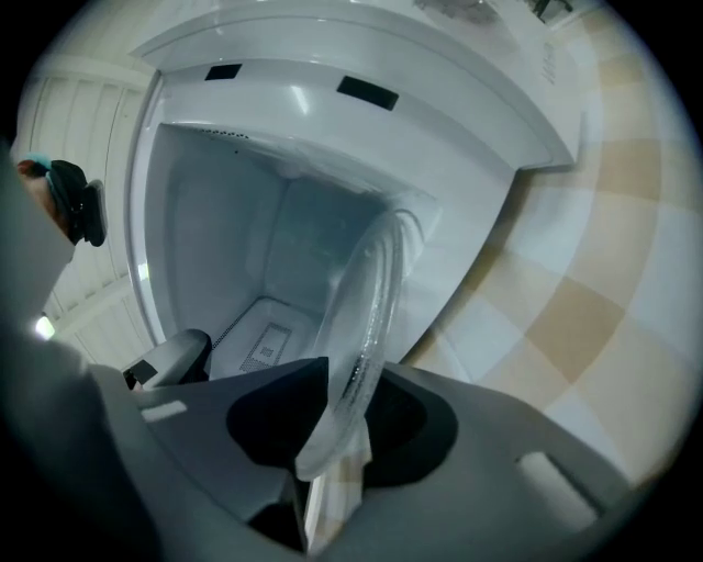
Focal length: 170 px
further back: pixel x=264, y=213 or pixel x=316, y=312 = pixel x=316, y=312
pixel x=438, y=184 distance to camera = 6 cm
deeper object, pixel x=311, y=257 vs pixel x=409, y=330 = pixel x=311, y=257
